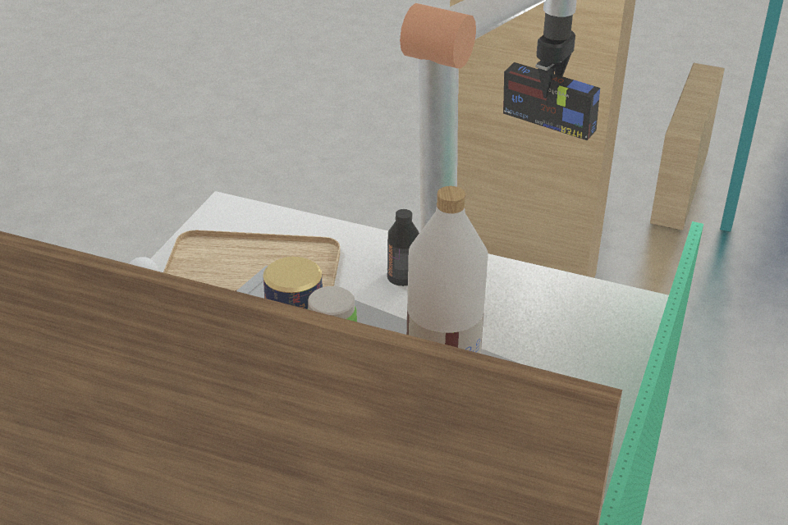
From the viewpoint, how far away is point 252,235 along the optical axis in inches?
86.84

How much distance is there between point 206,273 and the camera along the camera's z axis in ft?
6.95

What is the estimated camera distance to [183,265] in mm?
2138

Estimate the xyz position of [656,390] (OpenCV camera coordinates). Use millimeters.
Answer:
(391, 192, 1718)

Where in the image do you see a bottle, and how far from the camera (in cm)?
[400, 247], 205.1 cm

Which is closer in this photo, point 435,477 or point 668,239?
point 435,477

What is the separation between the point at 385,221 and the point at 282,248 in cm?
156.2

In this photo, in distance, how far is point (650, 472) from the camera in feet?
7.41

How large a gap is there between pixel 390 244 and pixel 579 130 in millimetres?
404

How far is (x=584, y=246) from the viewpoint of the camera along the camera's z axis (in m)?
3.25

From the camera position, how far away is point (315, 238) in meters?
2.20

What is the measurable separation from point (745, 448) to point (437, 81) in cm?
173.7

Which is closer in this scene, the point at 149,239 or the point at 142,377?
the point at 142,377

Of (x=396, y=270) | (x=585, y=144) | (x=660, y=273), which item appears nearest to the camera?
(x=396, y=270)

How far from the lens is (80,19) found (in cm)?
496.4

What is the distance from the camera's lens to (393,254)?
6.780ft

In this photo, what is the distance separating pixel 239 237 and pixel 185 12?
3.07 m

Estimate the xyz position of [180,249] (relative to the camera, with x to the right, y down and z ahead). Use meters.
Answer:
(-0.404, -0.024, 2.179)
